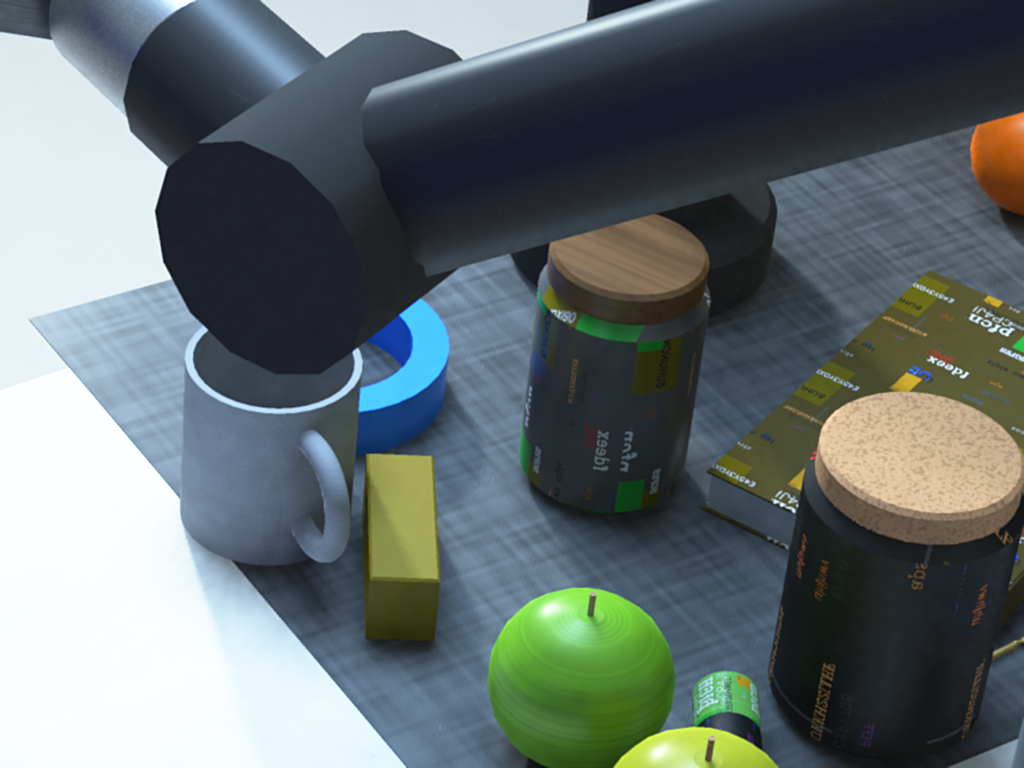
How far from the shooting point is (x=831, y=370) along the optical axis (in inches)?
56.08

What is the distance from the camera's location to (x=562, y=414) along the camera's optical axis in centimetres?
133.2

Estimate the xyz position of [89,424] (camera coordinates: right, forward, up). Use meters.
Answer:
(-0.180, 1.381, -0.017)

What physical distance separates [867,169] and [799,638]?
1.374 ft

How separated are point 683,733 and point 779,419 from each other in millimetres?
261

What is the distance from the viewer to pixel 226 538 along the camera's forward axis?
4.299 feet

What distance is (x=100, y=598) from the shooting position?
4.235 ft

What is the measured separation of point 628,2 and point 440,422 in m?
0.20

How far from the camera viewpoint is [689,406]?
134.5 cm

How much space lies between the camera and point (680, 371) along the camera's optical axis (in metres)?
1.32

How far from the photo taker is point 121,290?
293.8cm

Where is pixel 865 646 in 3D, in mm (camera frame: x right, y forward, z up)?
(132, 1217, -98)

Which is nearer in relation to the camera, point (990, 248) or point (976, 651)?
point (976, 651)

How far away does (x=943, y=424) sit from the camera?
1.23 metres

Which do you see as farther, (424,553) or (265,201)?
(424,553)

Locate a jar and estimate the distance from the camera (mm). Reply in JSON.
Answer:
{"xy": [615, 365], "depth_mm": 1309}

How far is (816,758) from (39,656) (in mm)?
304

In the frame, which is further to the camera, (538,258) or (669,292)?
(538,258)
